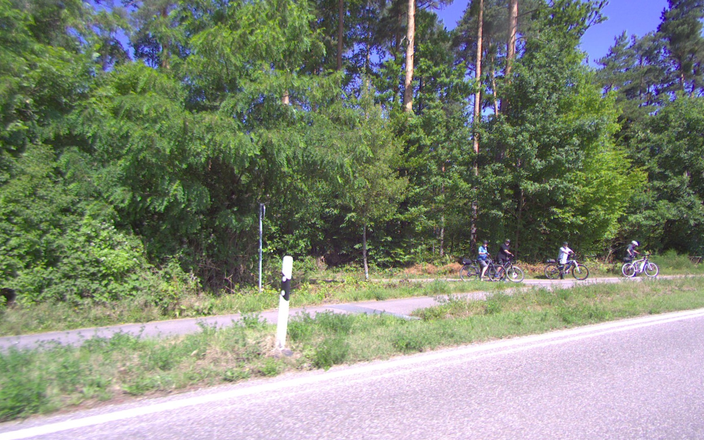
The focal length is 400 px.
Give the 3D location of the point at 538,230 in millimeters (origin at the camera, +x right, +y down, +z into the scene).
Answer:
(9563, 543, 20678)

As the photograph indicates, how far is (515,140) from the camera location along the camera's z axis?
1842 centimetres

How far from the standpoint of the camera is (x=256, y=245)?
1102cm

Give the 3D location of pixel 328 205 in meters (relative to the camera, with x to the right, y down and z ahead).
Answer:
(-1.13, -0.68, 19.05)

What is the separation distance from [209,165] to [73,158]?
3.29m

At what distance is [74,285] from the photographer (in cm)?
791

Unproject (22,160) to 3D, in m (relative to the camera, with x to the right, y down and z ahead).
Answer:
(-6.51, -1.13, 7.91)

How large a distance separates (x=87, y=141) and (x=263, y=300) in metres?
6.32

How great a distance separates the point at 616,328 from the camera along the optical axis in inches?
244

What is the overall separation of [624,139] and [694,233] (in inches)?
361

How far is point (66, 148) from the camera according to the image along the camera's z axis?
9494mm

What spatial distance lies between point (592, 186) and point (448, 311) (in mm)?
16482

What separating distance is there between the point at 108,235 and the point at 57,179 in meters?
2.04

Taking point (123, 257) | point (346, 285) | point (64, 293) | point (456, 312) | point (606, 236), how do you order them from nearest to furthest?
point (456, 312) → point (64, 293) → point (123, 257) → point (346, 285) → point (606, 236)

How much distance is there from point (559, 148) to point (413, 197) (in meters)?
7.45

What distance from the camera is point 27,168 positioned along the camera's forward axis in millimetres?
7737

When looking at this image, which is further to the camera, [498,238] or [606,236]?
[606,236]

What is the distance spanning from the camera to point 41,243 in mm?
7772

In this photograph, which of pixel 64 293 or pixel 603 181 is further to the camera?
pixel 603 181

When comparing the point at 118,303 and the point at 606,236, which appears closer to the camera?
the point at 118,303

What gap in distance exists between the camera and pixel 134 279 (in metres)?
8.35

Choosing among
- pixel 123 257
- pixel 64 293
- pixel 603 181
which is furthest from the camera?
pixel 603 181

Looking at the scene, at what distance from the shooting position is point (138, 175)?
1022 centimetres
